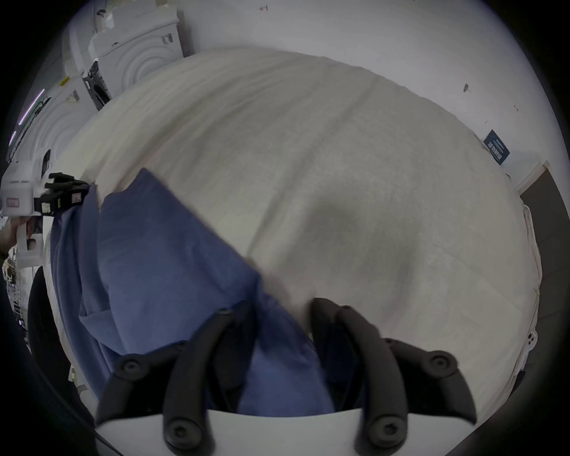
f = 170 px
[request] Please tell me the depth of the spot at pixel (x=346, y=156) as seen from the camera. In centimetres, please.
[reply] Somewhere near 15.7 cm.
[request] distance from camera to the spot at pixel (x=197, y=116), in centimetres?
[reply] Looks like 18.3 cm.
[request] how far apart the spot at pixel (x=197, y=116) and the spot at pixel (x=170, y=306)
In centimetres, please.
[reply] Just about 23.4 cm.
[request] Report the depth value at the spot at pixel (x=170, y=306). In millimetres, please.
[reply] It's 97 mm away.
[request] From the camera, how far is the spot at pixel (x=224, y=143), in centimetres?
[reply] Looks like 15.9 cm.
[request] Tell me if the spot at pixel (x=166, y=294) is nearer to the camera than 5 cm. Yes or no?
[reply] No
